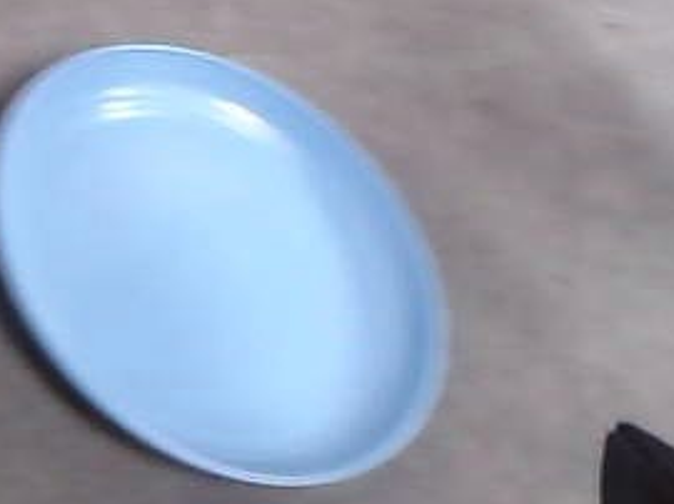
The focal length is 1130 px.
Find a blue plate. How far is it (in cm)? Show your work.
Position in the image: (210, 258)
Edge pixels: (31, 80), (398, 447)
Span in pixels = √((398 − 31)² + (447 − 80)²) = 519 px
True span ≈ 20.2 cm
Distance = focal length × true span / span in pixels = 1130 × 20.2 / 519 = 44.0 cm
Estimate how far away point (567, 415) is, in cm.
52.7
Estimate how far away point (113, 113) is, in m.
0.49
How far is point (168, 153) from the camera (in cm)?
49.3
